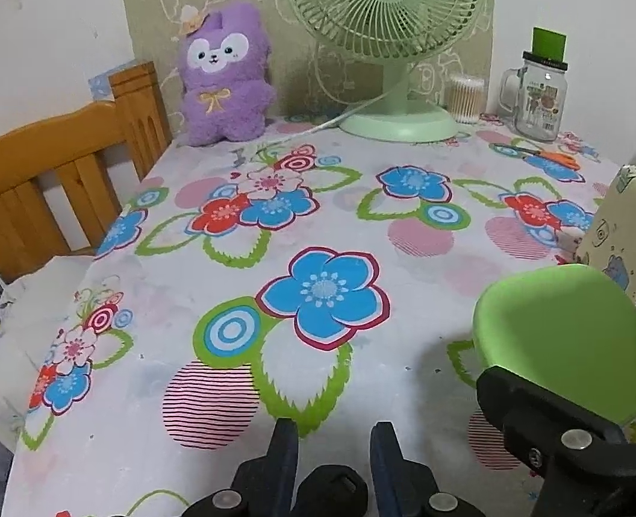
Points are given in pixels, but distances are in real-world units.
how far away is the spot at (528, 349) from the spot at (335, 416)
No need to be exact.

0.10 m

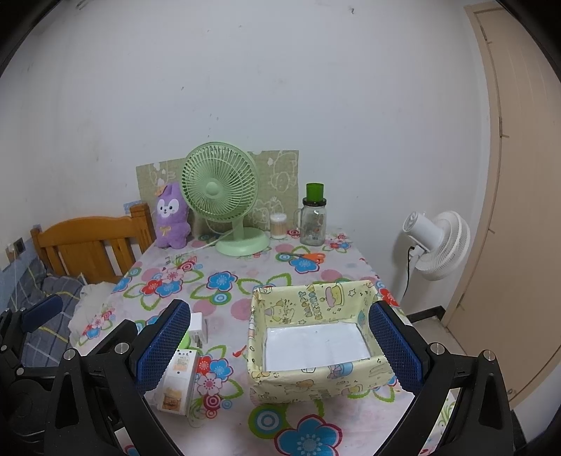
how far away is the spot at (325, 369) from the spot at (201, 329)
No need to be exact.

0.22 m

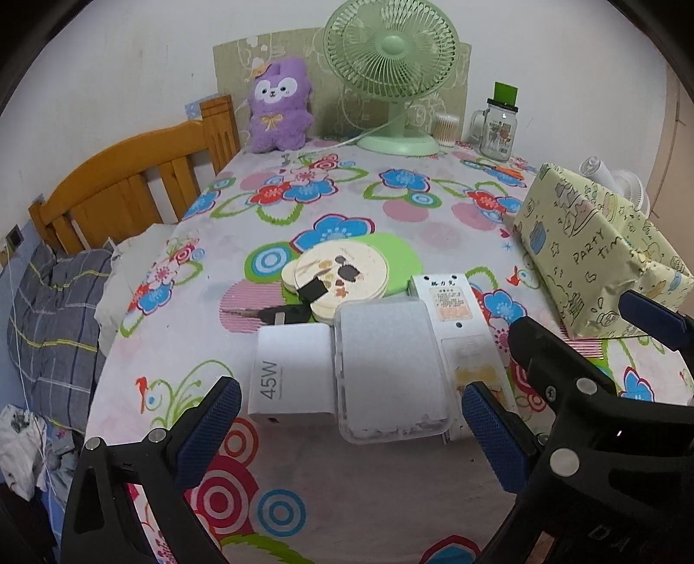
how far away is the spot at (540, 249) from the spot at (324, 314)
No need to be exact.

0.22 m

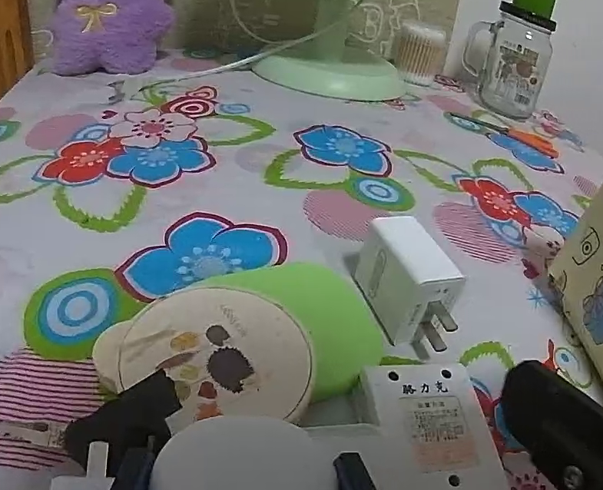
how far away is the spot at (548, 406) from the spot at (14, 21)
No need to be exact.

0.61 m

